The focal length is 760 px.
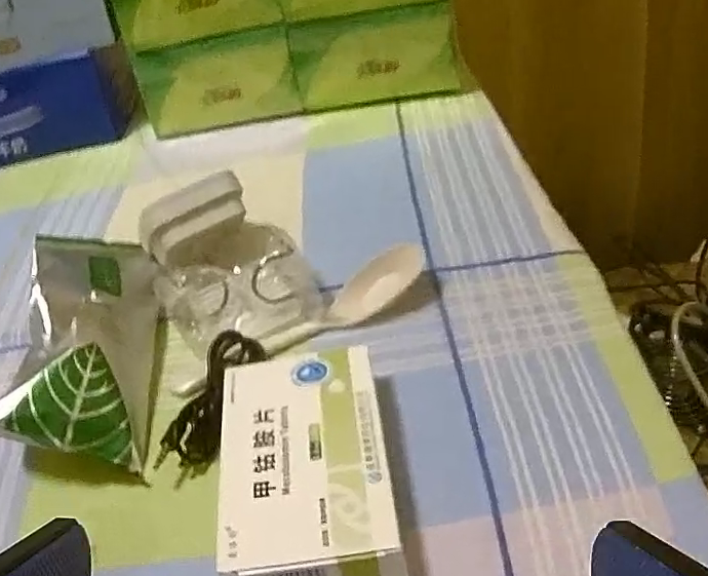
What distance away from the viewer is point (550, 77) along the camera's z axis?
0.871 metres

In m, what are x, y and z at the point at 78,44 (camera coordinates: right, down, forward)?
(-0.230, -0.208, 0.597)

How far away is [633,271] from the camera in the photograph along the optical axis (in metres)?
0.942

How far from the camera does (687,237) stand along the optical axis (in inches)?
40.48

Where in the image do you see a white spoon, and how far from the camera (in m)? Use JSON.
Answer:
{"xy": [380, 278], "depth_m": 0.430}

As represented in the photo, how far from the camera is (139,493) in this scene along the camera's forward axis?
1.131ft

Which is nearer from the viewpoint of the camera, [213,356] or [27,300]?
[213,356]

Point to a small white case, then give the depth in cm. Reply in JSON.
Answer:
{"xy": [196, 218], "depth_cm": 44.4}

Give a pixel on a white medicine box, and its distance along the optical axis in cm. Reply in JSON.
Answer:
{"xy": [307, 478], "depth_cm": 30.7}

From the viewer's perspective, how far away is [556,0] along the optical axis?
2.666 ft

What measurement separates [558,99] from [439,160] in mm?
415

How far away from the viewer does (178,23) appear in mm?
579

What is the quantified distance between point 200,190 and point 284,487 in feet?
0.673

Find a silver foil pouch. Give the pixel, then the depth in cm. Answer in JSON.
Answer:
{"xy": [87, 351], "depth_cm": 37.1}

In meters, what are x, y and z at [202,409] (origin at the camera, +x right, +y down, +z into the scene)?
(-0.073, 0.058, 0.365)

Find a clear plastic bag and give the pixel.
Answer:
(240,290)

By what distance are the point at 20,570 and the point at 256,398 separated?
0.832ft

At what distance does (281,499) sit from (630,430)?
0.530 ft

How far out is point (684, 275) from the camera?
90.3cm

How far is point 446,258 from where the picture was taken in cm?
45.7

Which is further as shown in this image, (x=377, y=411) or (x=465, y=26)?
(x=465, y=26)

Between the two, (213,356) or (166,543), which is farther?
(213,356)

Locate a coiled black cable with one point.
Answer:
(204, 398)
